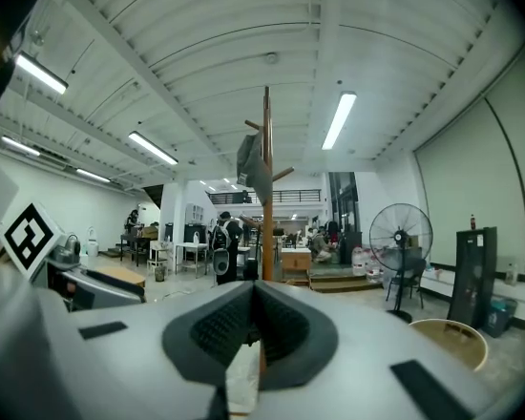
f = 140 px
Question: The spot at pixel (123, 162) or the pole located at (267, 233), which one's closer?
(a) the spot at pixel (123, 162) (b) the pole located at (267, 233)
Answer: b

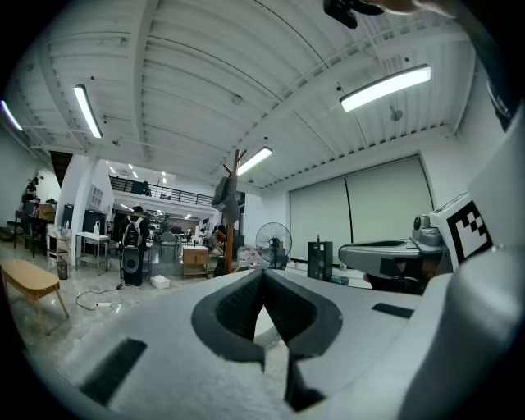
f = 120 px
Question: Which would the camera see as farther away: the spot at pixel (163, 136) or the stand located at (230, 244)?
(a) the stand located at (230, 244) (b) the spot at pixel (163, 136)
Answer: b

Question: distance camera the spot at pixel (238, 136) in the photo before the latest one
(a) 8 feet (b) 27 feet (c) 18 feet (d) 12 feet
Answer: a

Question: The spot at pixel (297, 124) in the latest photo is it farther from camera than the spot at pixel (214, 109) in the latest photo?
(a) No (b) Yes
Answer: b

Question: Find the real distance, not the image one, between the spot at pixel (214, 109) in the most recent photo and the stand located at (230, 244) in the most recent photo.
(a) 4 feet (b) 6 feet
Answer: b

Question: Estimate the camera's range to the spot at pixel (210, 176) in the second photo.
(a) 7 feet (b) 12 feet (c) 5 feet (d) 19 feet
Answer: b

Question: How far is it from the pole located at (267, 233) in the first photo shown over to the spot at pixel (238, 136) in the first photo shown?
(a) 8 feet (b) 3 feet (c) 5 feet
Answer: a

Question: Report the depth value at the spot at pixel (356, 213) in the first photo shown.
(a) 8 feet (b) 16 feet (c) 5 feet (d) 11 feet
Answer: b

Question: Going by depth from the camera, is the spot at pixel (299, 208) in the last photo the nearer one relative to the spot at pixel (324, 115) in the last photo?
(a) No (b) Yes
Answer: a

